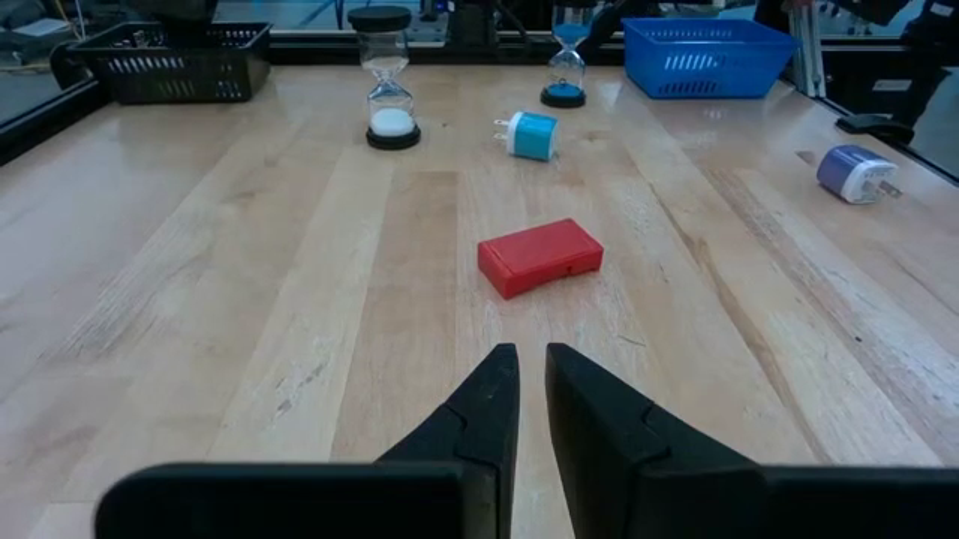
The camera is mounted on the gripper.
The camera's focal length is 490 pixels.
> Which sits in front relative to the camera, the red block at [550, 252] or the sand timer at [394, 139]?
The red block, it seems.
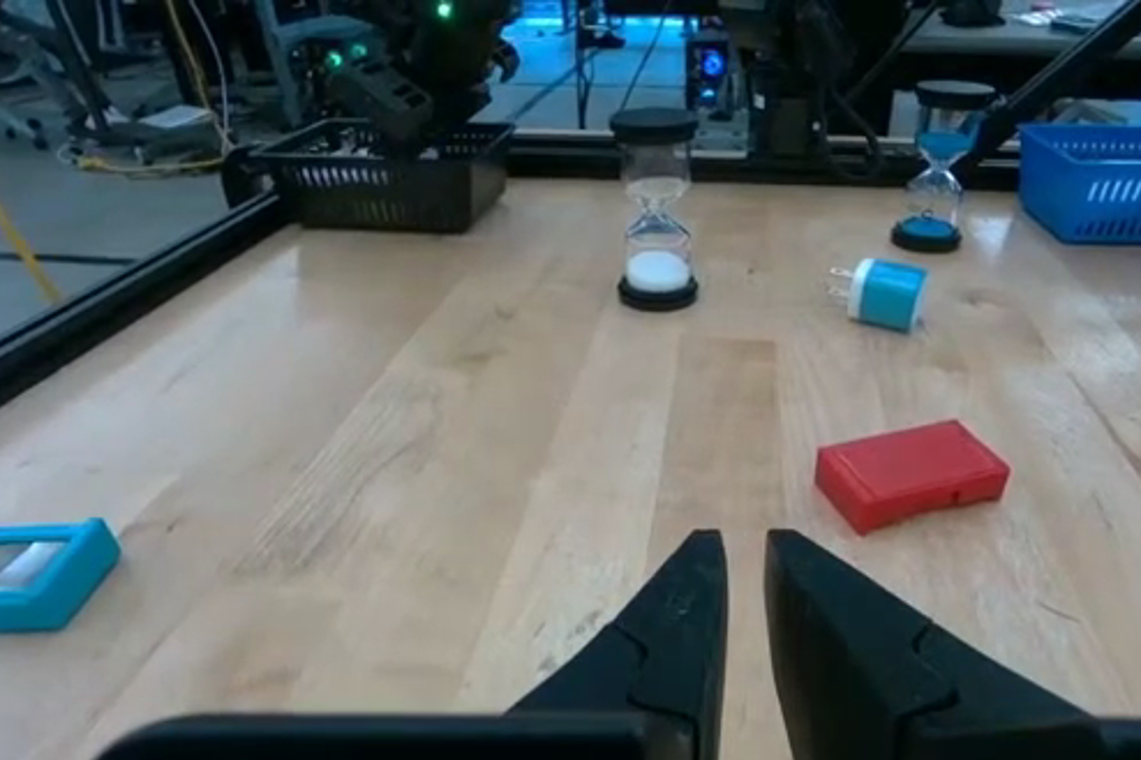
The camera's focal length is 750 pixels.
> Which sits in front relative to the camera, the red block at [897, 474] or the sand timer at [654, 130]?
The red block, it seems.
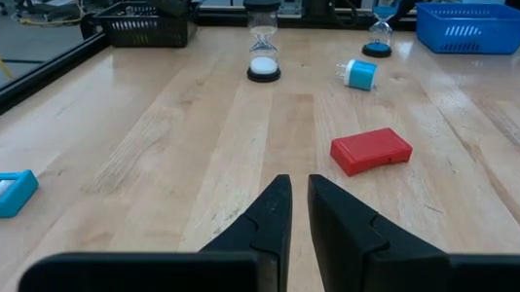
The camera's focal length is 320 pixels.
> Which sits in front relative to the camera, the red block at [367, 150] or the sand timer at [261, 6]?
The red block, it seems.
